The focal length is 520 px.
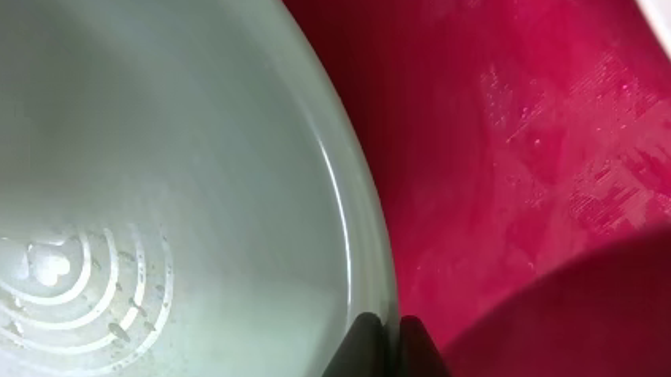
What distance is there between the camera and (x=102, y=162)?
11.7cm

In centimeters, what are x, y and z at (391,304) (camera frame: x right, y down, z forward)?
(1.2, 2.4, 11.0)

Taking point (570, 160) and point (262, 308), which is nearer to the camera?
point (570, 160)

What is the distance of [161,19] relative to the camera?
102 mm

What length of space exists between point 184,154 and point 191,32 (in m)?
0.025

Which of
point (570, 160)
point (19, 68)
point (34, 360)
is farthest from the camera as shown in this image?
point (34, 360)

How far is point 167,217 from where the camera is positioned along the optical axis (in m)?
0.117

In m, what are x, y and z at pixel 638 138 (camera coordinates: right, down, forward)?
(0.054, -0.009, 0.086)

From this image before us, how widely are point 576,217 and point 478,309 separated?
0.093 feet

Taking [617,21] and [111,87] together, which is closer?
[617,21]

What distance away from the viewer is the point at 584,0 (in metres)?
0.082

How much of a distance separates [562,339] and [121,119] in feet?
0.337

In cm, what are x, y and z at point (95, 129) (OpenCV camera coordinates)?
(-5.1, -1.3, 11.5)

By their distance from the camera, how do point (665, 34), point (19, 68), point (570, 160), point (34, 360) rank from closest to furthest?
1. point (665, 34)
2. point (570, 160)
3. point (19, 68)
4. point (34, 360)

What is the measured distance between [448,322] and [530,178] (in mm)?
36

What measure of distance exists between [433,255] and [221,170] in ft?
0.155

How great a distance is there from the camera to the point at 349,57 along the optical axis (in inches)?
3.82

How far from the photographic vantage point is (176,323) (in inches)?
4.96

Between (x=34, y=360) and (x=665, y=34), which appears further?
(x=34, y=360)

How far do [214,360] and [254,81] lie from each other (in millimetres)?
68

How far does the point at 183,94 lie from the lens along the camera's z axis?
0.348 feet

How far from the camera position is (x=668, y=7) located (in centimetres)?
6.8

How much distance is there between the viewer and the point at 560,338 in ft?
0.340
